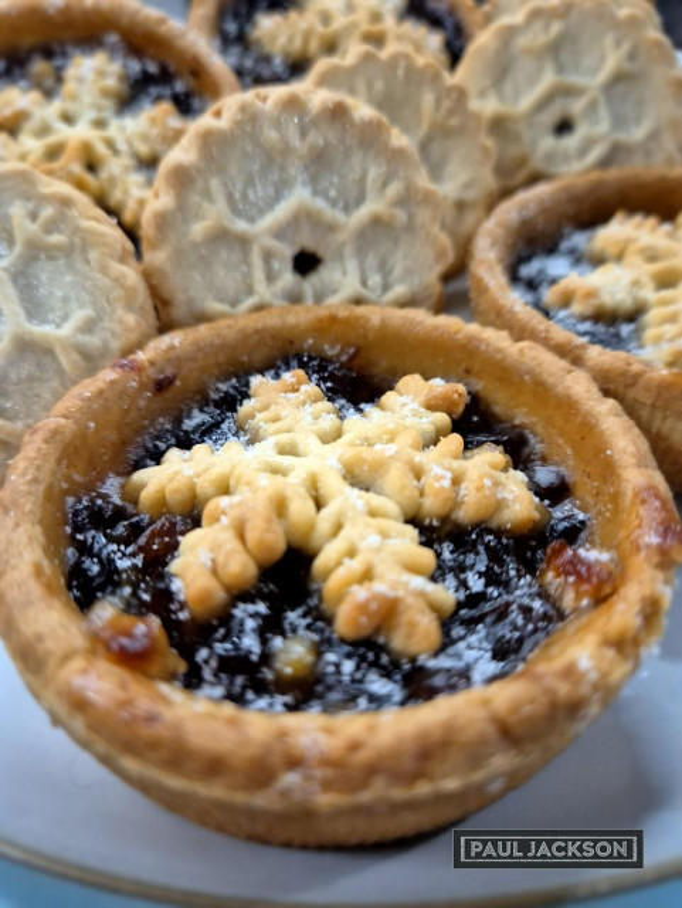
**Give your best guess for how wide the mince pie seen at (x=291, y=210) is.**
about 0.063 m

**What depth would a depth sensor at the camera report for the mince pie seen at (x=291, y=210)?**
about 0.286 m

